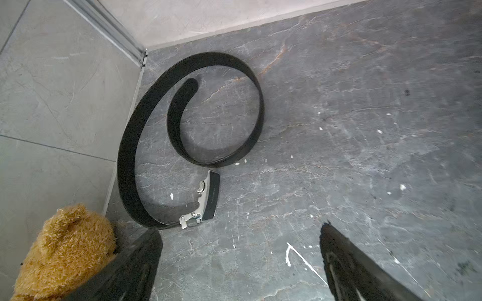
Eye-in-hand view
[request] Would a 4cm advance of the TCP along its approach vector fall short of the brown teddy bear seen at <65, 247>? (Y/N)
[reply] Y
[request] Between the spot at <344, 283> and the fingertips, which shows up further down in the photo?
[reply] The spot at <344, 283>
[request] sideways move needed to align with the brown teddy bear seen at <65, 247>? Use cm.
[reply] Left 23.2cm
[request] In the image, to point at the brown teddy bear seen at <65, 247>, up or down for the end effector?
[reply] Down
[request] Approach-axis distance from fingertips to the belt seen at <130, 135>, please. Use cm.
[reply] 26.1cm
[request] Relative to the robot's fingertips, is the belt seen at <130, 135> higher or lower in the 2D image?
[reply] Higher
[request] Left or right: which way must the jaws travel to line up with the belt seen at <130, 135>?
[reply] Left
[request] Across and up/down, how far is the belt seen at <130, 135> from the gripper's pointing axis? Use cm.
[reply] Left 22.9cm / down 5.4cm
